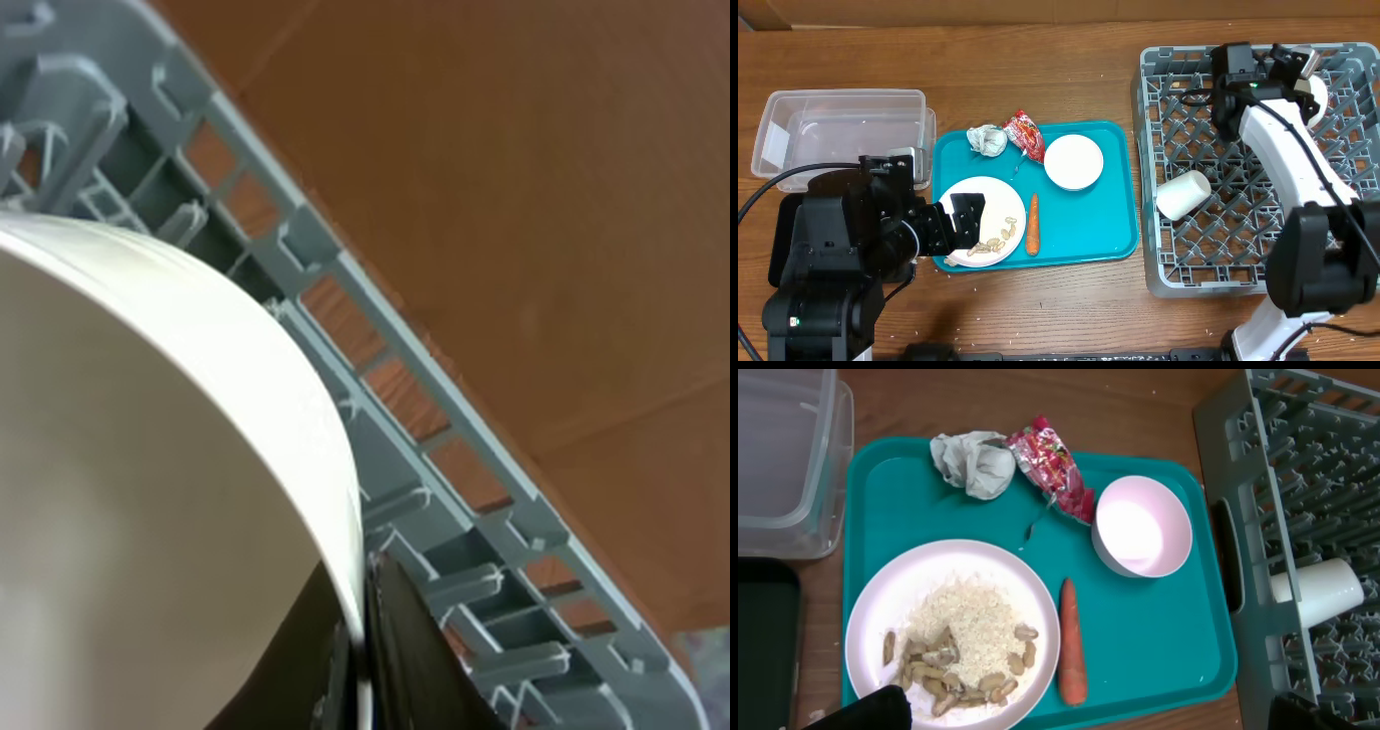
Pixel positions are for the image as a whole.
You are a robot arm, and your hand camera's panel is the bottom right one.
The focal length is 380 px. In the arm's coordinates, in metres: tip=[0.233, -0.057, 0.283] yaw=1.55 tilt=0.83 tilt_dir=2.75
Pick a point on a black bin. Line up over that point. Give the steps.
Black bin: at (751, 652)
Going straight down, the gripper lands at: (974, 692)
Gap right in the picture: about -0.178 m
Gap up in the picture: about 0.029 m
Picture right, in the arm's axes = (cos(yaw), sin(yaw)) = (cos(1.55), sin(1.55)) = (0.021, 1.000)
Picture up, in the arm's axes = (-sin(yaw), cos(yaw)) = (-1.000, 0.021)
Move = gap right * picture right + gap up * picture up = -0.178 * (0.021, 1.000) + 0.029 * (-1.000, 0.021) = (-0.033, -0.177) m
Goal = tip + move = (0.233, -0.057) + (-0.033, -0.177) = (0.200, -0.234) m
Distance to move = sqrt((-0.033)^2 + (-0.177)^2) = 0.180 m
Already lined up (within 0.02 m)? 0.180 >= 0.02, so no
